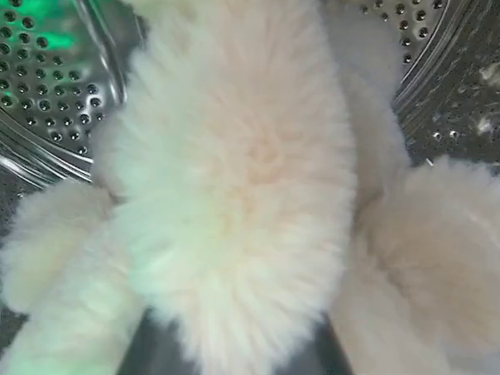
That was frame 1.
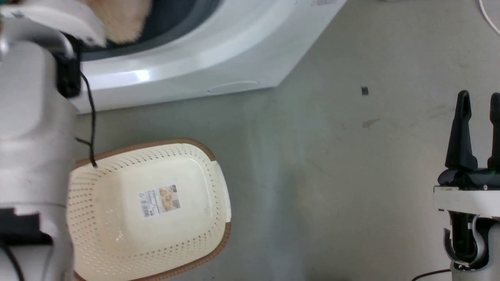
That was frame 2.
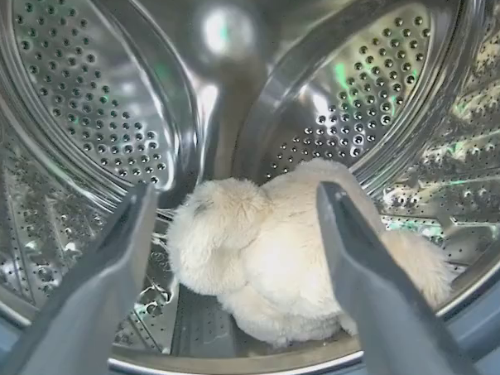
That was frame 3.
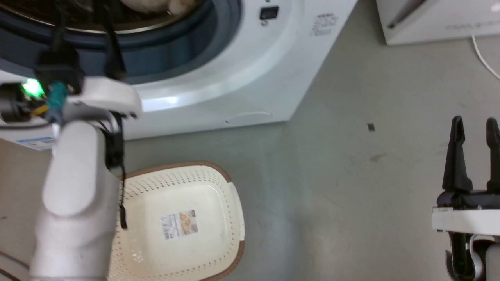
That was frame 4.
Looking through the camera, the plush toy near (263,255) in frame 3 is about 28.6 cm away.
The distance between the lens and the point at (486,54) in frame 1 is 34.3 cm.
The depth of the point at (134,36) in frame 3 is 41.3 cm.
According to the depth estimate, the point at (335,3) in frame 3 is 42.0 cm from the camera.
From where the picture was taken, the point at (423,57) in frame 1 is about 37.2 cm away.
